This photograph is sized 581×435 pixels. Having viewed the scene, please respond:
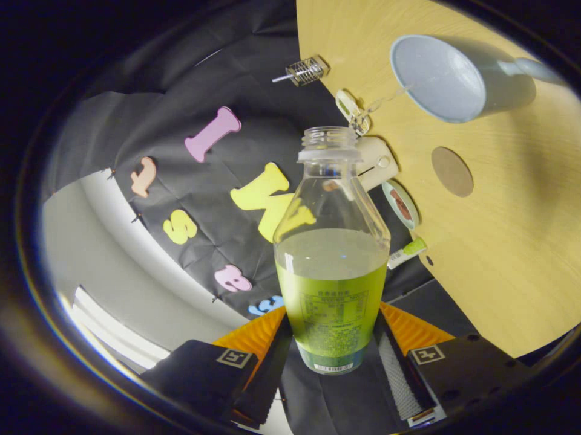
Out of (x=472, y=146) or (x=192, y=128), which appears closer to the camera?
(x=472, y=146)

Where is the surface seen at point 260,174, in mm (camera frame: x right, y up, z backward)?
(-127, 196, -773)

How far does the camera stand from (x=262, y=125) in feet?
2.25

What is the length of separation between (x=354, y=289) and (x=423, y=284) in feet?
3.81

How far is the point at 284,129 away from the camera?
2.245 ft

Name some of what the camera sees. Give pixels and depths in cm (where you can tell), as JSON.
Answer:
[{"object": "white tag", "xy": [350, 109]}, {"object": "wooden table", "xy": [533, 242]}, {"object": "small green-capped tube", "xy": [407, 252]}, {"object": "pale blue-grey cup", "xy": [449, 75]}, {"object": "cream box", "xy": [378, 161], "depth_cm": 44.1}, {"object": "round tin", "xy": [402, 205]}]

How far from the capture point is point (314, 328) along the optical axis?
0.10 m

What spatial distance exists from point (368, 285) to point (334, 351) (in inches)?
2.60

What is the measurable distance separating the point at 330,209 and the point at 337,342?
0.09 meters

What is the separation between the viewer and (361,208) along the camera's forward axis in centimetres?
8.9

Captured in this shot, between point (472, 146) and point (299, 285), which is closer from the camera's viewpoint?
point (299, 285)

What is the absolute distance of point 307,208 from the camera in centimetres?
9.2

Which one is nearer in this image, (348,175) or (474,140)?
(348,175)

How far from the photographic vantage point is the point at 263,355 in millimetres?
72

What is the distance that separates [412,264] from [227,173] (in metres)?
1.08

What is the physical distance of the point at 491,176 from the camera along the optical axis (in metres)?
0.15

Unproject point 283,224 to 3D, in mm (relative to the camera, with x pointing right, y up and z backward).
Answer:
(-4, -4, -99)

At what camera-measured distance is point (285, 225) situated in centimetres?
9.7
